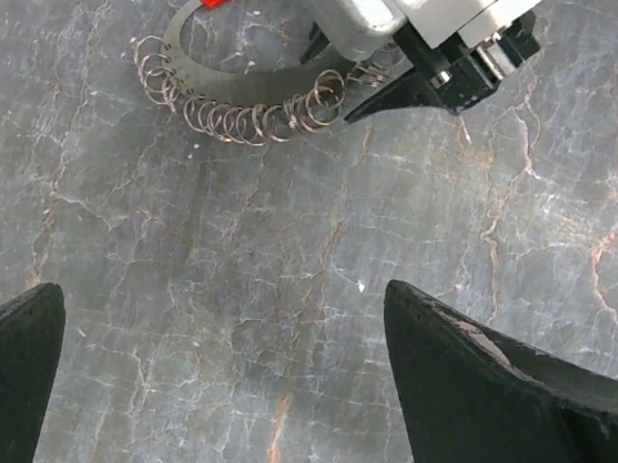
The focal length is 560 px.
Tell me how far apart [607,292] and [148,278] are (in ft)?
0.90

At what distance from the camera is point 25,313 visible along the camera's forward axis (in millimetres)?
113

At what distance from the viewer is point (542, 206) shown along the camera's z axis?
13.96 inches

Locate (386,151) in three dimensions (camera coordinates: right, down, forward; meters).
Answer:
(0.045, -0.049, 0.345)

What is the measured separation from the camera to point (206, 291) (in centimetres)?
33.6

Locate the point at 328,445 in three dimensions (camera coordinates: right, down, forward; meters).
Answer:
(0.011, 0.130, 0.345)

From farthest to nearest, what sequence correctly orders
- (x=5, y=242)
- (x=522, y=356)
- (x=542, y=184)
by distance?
(x=542, y=184) > (x=5, y=242) > (x=522, y=356)

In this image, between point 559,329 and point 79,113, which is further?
point 559,329

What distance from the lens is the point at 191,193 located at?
33.4 centimetres

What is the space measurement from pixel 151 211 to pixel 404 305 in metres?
0.23

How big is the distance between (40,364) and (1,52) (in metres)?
0.28

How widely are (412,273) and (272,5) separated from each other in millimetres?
183

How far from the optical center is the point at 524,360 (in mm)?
97

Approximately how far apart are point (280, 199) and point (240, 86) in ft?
0.24

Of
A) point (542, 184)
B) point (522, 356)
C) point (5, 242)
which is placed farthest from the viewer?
point (542, 184)

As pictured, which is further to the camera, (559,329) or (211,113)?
(559,329)

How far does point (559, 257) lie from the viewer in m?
0.36

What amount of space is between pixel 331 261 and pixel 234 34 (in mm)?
151

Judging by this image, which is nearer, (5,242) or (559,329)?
(5,242)

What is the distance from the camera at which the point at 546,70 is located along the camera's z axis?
354 mm

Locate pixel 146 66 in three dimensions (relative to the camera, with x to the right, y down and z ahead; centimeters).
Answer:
(-10.0, -10.2, 33.0)

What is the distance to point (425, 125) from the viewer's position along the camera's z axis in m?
0.35

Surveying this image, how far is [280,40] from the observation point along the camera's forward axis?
33.8cm
